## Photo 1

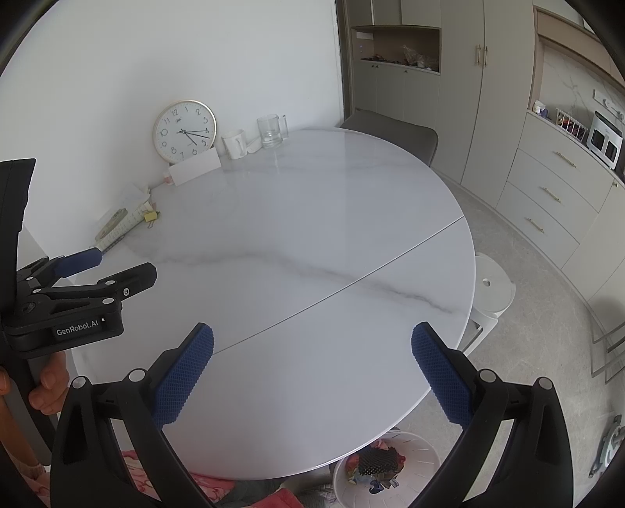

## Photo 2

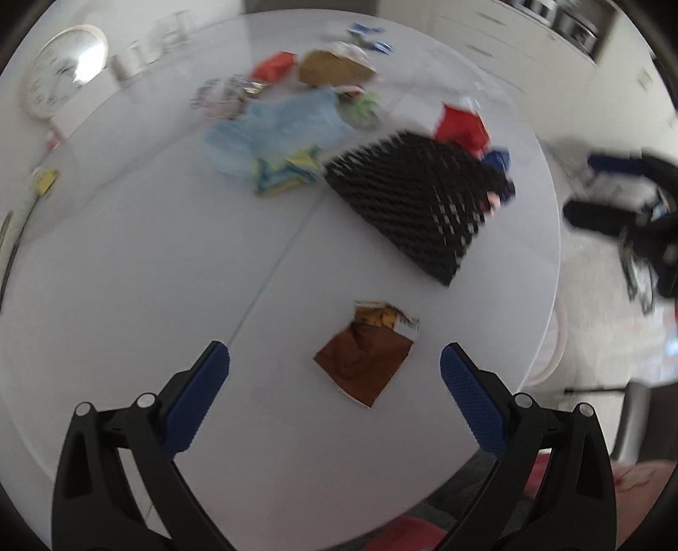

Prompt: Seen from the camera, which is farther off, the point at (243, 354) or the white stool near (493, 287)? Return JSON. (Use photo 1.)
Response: {"answer": "white stool near (493, 287)"}

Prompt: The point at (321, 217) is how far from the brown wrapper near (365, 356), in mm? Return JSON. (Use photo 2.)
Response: {"answer_mm": 113}

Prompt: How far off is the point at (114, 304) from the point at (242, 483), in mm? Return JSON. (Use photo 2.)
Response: {"answer_mm": 188}

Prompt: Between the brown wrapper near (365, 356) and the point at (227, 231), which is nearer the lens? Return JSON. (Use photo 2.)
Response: {"answer": "brown wrapper near (365, 356)"}

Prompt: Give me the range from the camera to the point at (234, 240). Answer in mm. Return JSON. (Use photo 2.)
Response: {"answer_mm": 198}

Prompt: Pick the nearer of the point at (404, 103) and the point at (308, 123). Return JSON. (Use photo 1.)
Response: {"answer": "point at (308, 123)"}

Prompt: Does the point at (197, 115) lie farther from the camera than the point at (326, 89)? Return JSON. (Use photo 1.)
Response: {"answer": false}

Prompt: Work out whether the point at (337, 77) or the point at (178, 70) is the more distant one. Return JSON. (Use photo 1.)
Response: {"answer": "point at (337, 77)"}

